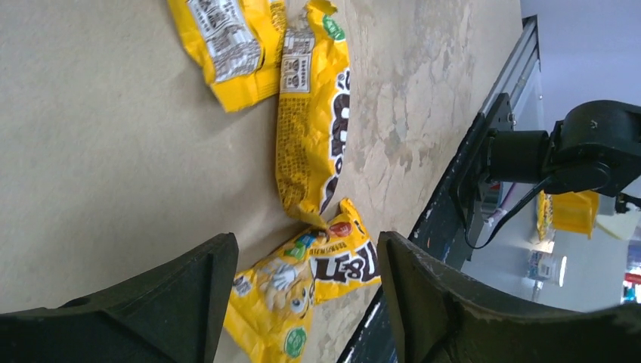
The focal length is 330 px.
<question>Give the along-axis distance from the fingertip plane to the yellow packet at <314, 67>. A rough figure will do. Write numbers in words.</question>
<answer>Sixty-two millimetres</answer>
